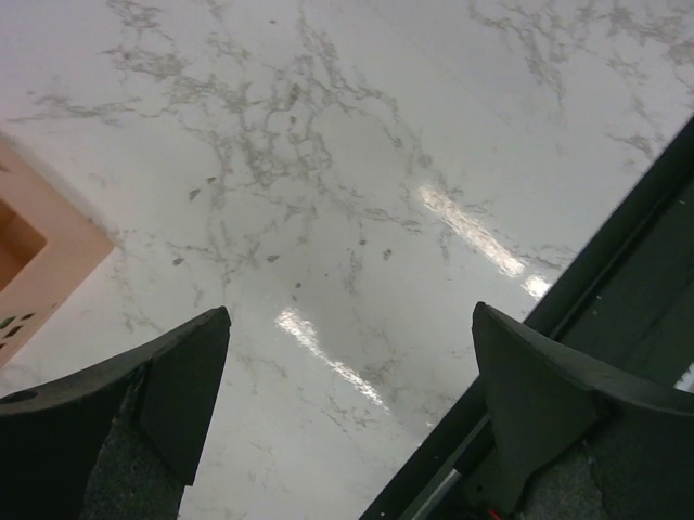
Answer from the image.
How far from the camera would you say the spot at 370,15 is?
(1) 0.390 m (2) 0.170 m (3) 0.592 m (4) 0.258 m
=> (1)
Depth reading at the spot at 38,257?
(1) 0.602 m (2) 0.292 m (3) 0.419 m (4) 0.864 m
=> (2)
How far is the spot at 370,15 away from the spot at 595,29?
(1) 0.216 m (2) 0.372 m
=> (1)
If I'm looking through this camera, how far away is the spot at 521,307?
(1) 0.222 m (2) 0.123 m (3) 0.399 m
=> (3)
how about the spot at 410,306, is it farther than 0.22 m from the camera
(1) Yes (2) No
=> (1)
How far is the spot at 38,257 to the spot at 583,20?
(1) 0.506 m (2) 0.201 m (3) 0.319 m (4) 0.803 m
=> (1)
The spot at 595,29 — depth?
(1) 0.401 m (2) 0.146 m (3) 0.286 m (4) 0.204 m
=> (1)
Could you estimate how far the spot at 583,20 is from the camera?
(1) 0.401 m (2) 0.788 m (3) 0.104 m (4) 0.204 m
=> (1)
